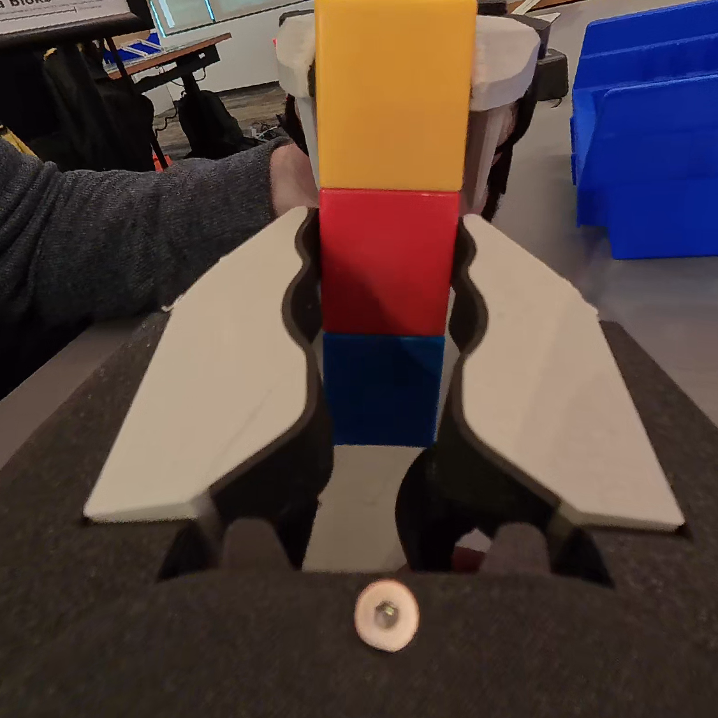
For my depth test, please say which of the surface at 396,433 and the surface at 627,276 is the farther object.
surface at 627,276

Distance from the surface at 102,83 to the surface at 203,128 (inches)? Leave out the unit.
60.6

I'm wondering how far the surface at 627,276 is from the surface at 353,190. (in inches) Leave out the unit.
9.0

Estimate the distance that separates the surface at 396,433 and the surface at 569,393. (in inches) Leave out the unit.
2.9

